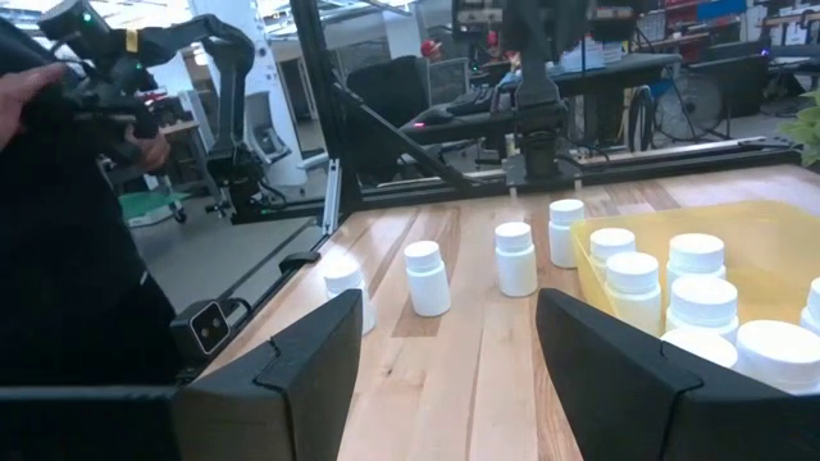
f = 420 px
If we only count the gripper's forward direction, how far is the cap at (705, 295) from the fingertips?
1) 5.4 in
2) 10.7 in
Answer: 1)
Tell me whether the jaws would still fall short of the pill bottle at (633, 287) once pushed 5 in along their axis.
1) Yes
2) No
Answer: 1)
What direction, left or right, puts the gripper in line with the pill bottle at (633, 287)?
1) left
2) right
Answer: 2)
